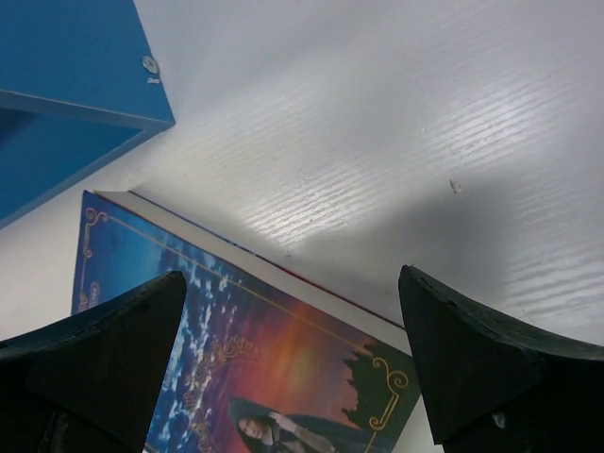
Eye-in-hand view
### Compute the depth of the point at x=474, y=364 in camera coordinates. (Unit: metres)
0.083 meters.

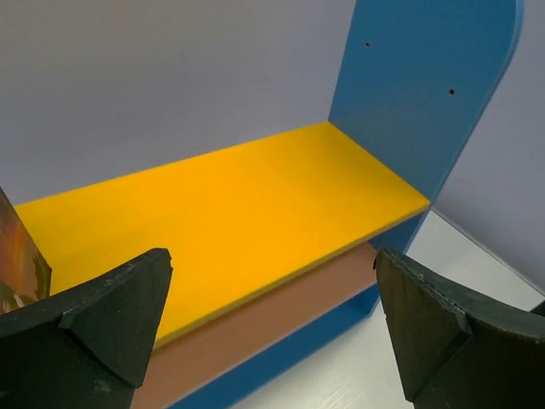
### Compute the depth of the point at x=403, y=234 in camera coordinates. (Unit: metres)
0.506 meters.

